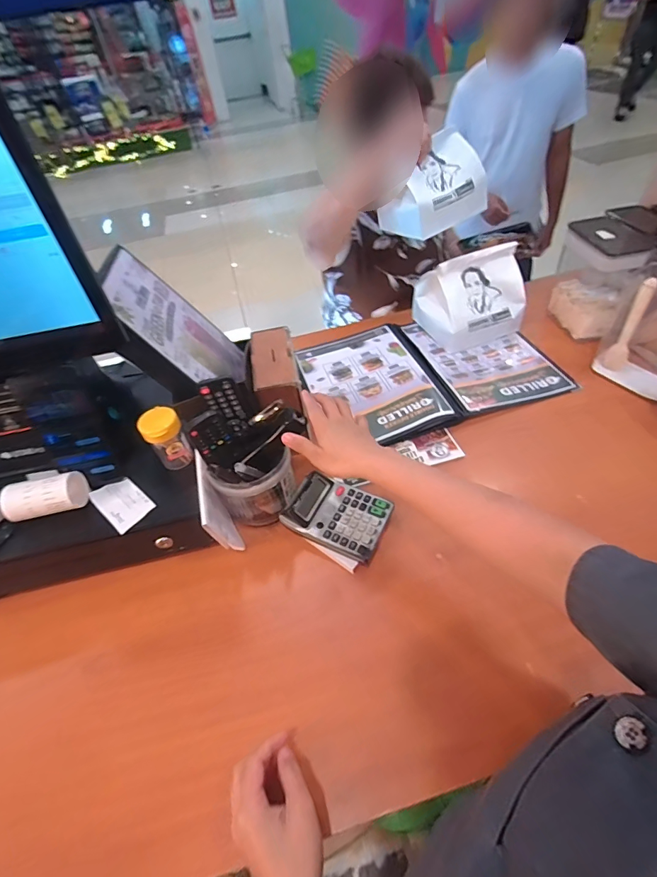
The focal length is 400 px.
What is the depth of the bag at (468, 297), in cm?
79.8
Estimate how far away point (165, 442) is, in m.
0.504
